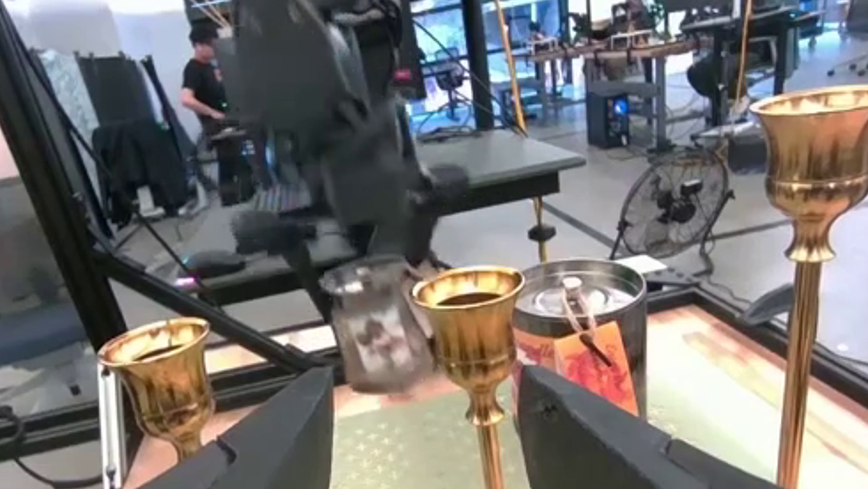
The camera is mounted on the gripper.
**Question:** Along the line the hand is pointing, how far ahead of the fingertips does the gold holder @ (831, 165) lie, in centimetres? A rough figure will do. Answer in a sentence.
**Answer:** The gold holder @ (831, 165) is 6 cm ahead.

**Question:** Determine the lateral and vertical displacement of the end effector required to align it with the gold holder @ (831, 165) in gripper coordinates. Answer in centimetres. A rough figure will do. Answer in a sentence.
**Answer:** It's 11 cm right and 3 cm up in the gripper's frame.

